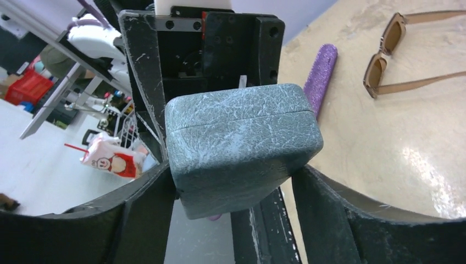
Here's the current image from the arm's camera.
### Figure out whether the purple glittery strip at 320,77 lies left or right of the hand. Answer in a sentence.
Aligning the TCP with the purple glittery strip at 320,77 requires a shift to the right.

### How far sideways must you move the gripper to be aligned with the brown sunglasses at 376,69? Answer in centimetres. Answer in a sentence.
Lining my fingers up with the brown sunglasses at 376,69 takes a sideways move of 22.2 centimetres to the right.

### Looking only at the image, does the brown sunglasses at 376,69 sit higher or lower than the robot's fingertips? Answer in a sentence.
In the image, the brown sunglasses at 376,69 appears higher than the robot's fingertips.

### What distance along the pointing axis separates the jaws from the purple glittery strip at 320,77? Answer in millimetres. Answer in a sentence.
The along-axis distance from the fingertips to the purple glittery strip at 320,77 works out to 306 millimetres.

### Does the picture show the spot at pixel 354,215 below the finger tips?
Yes.

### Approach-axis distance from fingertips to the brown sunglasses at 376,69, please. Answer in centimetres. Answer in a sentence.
For the fingertips to be even with the brown sunglasses at 376,69, the arm must advance 24.9 centimetres.

